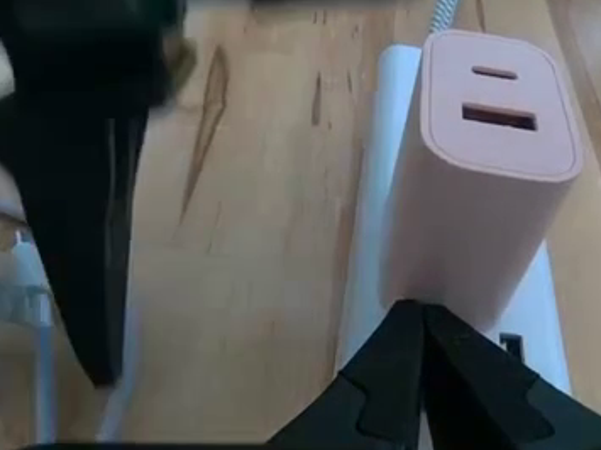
[request] Estimate the camera's range to the pink charger at (483, 183).
[reply] It's roughly 3.3in from the lens.
[request] Which is farther from the spot the photo was taken from, the spot at (427, 173) or the spot at (241, 269)?
[reply] The spot at (241, 269), it's more distant.
[request] So how far away from us is the spot at (112, 276) in this picture?
[reply] Depth: 5.2in.
[request] Estimate the extra distance from the camera to the spot at (236, 24) compared with the spot at (149, 56).
[reply] Depth difference is 6.2in.
[request] Estimate depth: the spot at (474, 317).
[reply] Somewhere near 4.1in.
[request] How far back from the lens is the spot at (412, 373)?
[reply] It's about 2.9in away.
[request] Estimate the distance that separates the pink charger at (483, 183) and the spot at (412, 373).
[reply] The distance is about 1.3in.
[request] Estimate, in the real 3D scene, the distance from the spot at (427, 173) to the spot at (236, 24).
[reply] Looks like 8.1in.
